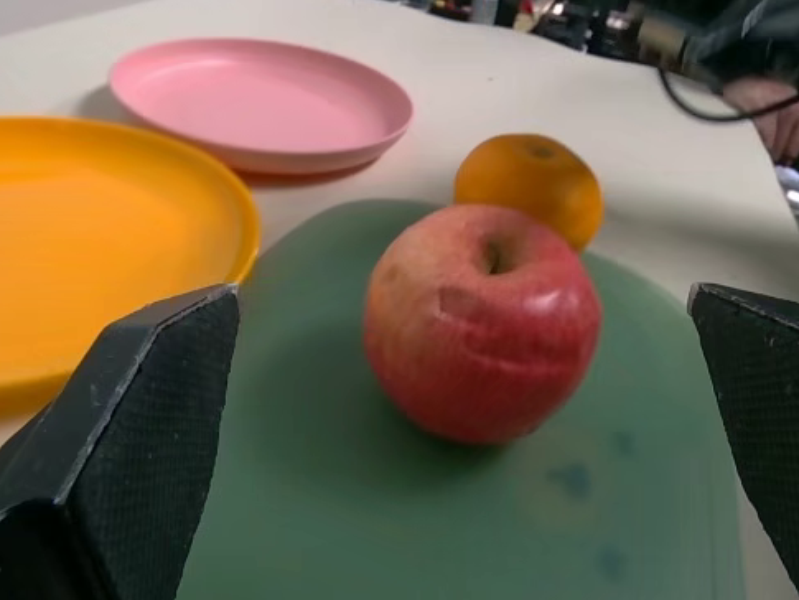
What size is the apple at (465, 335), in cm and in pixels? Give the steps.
Real span ≈ 7.8 cm
Edge pixels: (396, 405), (563, 238)
Span in pixels = √((563 − 396)² + (405 − 238)²) = 236 px
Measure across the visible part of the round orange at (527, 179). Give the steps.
Real span ≈ 7.0 cm
Edge pixels: (469, 157), (602, 209)
Span in pixels = √((602 − 469)² + (209 − 157)²) = 143 px
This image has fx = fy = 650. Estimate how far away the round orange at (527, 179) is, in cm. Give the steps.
Depth = focal length × real span / span in pixels = 650 × 7.0 / 143 = 31.8 cm
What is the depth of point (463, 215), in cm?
22.6
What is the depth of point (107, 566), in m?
0.060
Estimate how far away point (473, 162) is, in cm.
31.6
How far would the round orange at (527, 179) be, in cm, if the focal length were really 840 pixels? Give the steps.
Depth = focal length × real span / span in pixels = 840 × 7.0 / 143 = 41.1 cm
